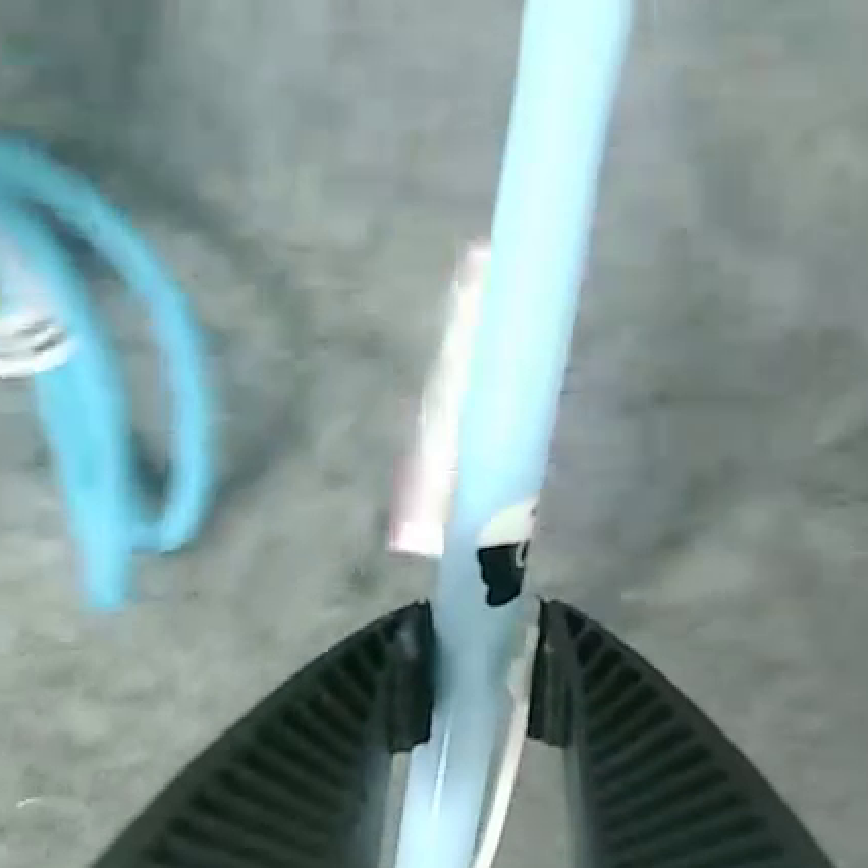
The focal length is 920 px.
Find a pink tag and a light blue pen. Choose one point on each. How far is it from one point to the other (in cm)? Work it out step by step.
Pink tag: at (426, 477), depth ≈ 19.7 cm
Light blue pen: at (567, 100), depth ≈ 10.1 cm
Offset in the image plane ≈ 4.9 cm
Depth offset = 19.7 - 10.1 = 9.6 cm
Straight-line distance = sqrt(offset in the image plane^2 + depth offset^2) = sqrt(4.9^2 + 9.6^2) = 10.8 cm
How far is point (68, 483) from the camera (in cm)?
18.8
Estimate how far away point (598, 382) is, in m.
0.20
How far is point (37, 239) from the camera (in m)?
0.18
